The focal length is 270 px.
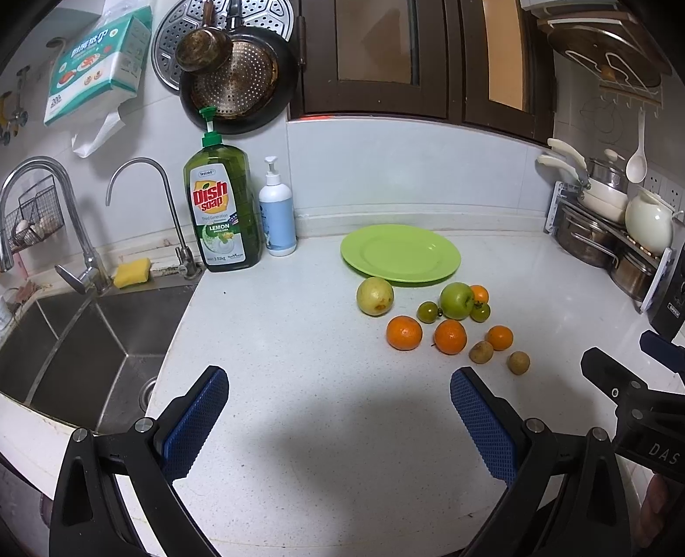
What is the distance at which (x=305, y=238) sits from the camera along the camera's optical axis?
0.57 m

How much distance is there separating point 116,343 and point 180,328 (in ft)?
1.27

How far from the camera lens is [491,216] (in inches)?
23.43

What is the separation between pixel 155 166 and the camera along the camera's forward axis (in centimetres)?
34.9

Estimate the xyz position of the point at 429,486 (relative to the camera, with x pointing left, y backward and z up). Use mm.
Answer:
(-74, -167, -173)

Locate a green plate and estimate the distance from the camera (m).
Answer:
[400, 253], 0.492 m

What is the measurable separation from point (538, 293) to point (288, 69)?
0.59 m

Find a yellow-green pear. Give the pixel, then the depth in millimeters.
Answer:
[374,296], 331 millimeters

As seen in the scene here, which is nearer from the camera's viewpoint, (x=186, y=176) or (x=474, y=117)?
(x=186, y=176)

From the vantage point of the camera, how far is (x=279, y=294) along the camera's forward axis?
400 millimetres

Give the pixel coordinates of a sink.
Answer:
[76,341]

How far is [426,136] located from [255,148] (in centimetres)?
34.7

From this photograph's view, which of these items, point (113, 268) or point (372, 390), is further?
point (113, 268)

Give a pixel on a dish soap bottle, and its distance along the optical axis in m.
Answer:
[222,214], 0.399 m

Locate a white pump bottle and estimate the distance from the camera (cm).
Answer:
(278, 220), 45.8 cm

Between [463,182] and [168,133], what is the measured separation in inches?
25.76

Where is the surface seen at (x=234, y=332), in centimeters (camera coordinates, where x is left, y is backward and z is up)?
(14.4, -33.1, -7.0)

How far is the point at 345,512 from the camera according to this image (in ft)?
0.50

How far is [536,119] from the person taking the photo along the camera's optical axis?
20.58 inches

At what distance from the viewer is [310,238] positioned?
567 millimetres

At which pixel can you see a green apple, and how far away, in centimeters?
(456, 300), 32.1 centimeters

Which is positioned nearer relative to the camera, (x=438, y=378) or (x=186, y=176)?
(x=438, y=378)

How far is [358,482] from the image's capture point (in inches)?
6.93
